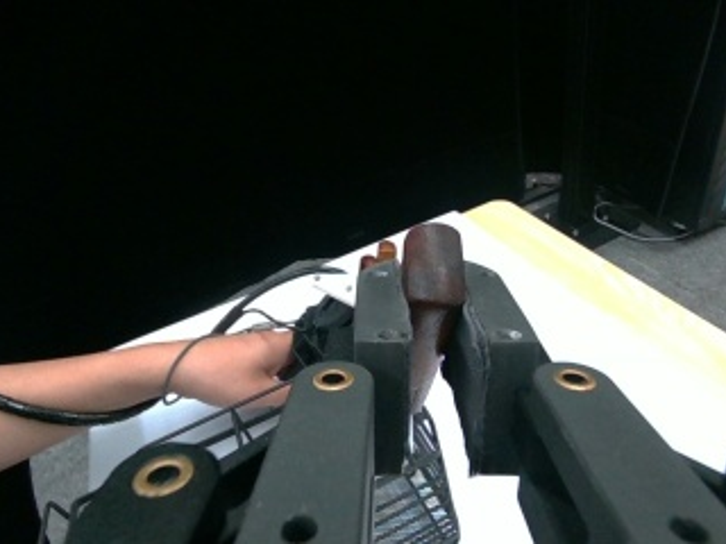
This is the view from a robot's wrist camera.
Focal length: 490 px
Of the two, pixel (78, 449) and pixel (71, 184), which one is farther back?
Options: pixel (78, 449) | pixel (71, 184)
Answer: pixel (78, 449)
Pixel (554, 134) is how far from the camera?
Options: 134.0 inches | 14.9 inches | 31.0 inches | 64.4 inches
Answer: 64.4 inches
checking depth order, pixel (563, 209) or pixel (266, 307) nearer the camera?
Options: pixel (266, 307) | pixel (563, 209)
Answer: pixel (266, 307)
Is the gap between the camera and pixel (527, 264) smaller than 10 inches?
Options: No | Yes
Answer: No
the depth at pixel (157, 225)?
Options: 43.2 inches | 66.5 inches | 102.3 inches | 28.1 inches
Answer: 43.2 inches
